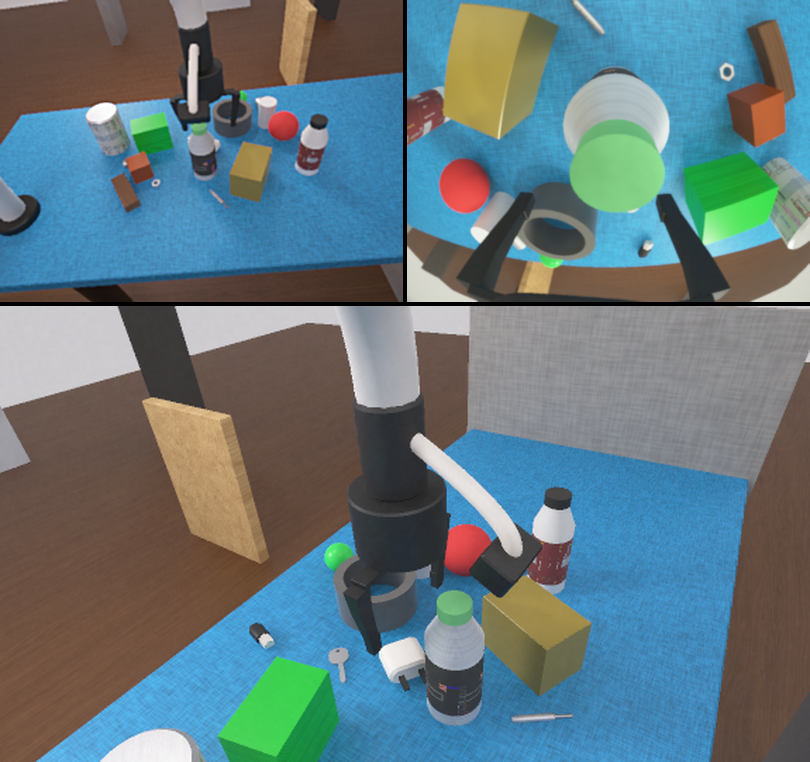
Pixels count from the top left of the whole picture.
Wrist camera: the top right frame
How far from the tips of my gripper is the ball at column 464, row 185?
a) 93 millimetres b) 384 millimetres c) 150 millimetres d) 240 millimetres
c) 150 millimetres
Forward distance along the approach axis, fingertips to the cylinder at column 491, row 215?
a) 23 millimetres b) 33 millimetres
b) 33 millimetres
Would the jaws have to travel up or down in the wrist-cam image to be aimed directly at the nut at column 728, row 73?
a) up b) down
a) up
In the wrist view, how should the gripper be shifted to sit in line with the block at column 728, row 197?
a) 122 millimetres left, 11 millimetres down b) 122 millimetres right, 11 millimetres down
b) 122 millimetres right, 11 millimetres down
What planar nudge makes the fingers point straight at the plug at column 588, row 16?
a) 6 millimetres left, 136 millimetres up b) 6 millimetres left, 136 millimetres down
a) 6 millimetres left, 136 millimetres up
